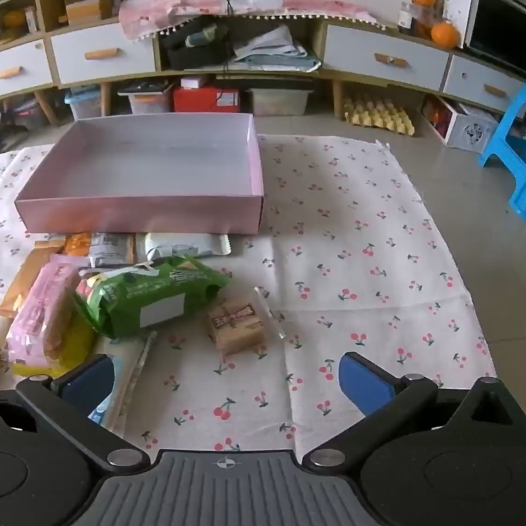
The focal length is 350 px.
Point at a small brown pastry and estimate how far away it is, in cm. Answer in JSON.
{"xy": [238, 324], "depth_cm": 26.3}
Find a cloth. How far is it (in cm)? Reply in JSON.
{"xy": [356, 249], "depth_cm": 33.7}
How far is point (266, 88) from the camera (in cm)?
107.1
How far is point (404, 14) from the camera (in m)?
0.804
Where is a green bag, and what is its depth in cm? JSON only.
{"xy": [153, 297], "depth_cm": 24.3}
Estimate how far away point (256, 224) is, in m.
0.329
